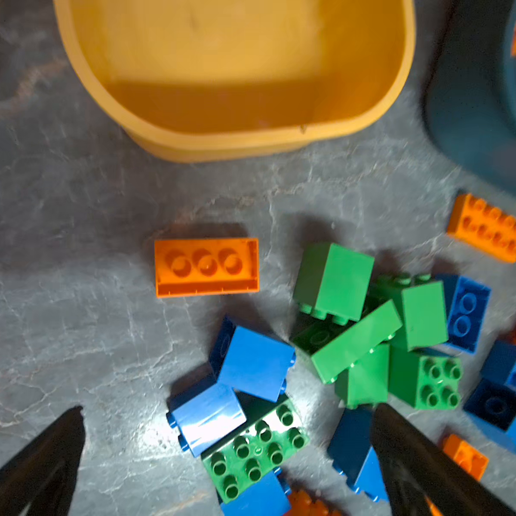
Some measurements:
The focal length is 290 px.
Scanning the image like a line of English text, which would you come to first, the orange brick at pixel (482, 226) or the green brick at pixel (336, 269)?
the green brick

After an up-down flip of the picture, where would the orange brick at pixel (482, 226) sit relative to the green brick at pixel (336, 269): left or right?
right

